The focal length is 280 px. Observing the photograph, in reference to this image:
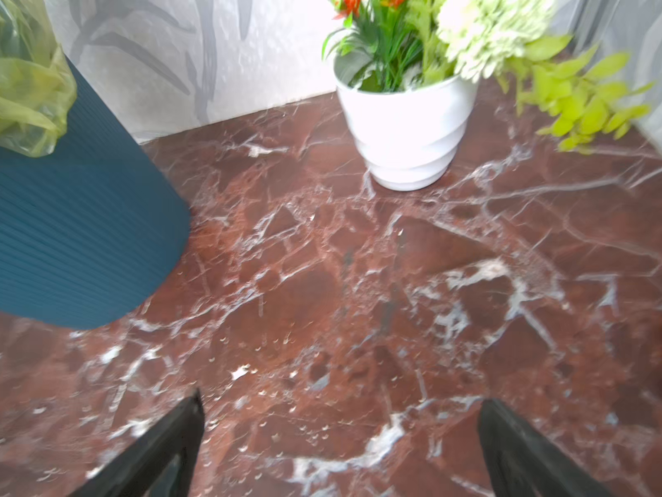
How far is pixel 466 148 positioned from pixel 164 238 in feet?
1.170

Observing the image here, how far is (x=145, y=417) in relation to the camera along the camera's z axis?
0.251 m

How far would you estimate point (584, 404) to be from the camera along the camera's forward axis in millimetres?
178

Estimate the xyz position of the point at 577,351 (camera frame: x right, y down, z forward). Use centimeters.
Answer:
(17.5, 6.9, 19.3)

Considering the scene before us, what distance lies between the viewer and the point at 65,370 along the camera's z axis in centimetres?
30.2

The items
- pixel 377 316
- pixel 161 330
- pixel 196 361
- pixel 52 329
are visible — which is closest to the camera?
pixel 377 316

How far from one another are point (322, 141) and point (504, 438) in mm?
372

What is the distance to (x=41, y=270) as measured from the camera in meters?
0.240

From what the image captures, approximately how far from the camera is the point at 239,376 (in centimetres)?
24.8

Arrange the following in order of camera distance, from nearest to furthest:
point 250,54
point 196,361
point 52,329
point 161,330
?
1. point 196,361
2. point 161,330
3. point 52,329
4. point 250,54

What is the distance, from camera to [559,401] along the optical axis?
182 millimetres

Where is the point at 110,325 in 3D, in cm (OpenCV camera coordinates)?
(-24.7, 8.1, 31.7)

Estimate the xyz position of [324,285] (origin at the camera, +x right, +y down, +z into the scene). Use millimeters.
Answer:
(-6, 35, 273)

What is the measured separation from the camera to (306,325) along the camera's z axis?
0.256 m

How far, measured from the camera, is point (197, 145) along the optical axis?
0.471 meters

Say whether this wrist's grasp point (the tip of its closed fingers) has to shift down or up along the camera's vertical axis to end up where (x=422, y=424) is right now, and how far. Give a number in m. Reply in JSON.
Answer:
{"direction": "down", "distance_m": 0.066}

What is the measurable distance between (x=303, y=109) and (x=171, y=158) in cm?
23.2

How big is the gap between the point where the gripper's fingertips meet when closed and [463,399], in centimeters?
14.7

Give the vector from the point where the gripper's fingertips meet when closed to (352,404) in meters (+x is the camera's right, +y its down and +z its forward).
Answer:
(0.016, 0.061, 0.120)

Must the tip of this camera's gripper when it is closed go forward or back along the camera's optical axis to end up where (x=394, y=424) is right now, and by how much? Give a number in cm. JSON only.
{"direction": "forward", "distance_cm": 10.6}

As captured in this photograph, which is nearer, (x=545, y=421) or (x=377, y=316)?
(x=545, y=421)

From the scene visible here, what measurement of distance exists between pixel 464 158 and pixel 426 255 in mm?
125

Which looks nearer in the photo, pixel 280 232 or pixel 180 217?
pixel 280 232

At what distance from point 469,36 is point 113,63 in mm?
541

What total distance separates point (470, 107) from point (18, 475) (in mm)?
502

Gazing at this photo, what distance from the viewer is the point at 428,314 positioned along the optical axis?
0.233 metres

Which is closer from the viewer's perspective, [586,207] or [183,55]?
[586,207]
